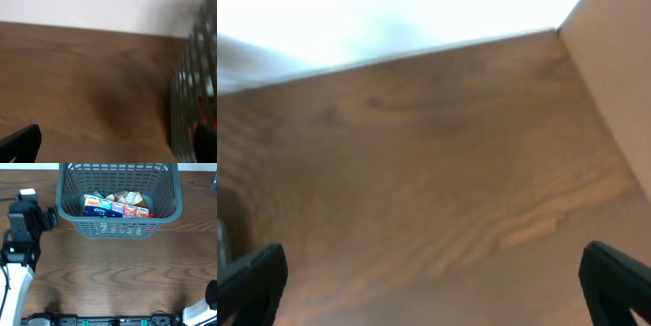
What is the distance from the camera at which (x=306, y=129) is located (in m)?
0.446

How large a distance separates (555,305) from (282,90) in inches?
20.56

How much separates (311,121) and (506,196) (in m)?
0.324

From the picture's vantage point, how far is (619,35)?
1.493ft

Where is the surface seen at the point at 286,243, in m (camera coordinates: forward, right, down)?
(0.393, -0.198, 0.109)

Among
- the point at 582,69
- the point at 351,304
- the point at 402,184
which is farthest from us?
the point at 582,69

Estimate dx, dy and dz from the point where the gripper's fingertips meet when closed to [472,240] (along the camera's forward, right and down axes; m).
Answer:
(0.333, 0.058, 0.078)

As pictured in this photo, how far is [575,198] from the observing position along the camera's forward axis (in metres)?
0.470

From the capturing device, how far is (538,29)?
1.845 feet

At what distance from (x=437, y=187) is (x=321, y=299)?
0.216 m

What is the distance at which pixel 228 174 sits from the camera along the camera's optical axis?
41.0 cm

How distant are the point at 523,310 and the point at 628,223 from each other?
22.4 centimetres

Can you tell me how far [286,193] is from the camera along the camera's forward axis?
0.413m

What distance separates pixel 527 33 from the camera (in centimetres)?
56.3

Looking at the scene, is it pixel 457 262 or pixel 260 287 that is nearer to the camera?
pixel 260 287

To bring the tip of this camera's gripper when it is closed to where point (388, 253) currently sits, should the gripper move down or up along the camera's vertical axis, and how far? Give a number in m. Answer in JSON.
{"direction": "down", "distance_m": 0.091}

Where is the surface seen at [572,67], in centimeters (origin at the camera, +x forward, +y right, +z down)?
(55.3, 26.3, -18.1)

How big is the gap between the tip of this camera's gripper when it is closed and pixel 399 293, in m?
0.332

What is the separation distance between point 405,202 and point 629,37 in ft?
1.374

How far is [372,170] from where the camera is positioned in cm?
44.0

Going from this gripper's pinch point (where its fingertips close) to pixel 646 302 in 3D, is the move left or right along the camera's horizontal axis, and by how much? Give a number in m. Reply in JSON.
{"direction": "right", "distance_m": 0.050}

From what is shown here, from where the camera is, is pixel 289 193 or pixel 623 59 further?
pixel 623 59

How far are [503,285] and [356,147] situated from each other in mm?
294

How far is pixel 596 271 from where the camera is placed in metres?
0.088

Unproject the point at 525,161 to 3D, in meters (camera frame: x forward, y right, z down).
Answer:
(0.478, 0.148, -0.002)

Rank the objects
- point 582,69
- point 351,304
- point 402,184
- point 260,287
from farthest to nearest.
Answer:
point 582,69
point 402,184
point 351,304
point 260,287

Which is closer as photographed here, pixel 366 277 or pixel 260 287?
pixel 260 287
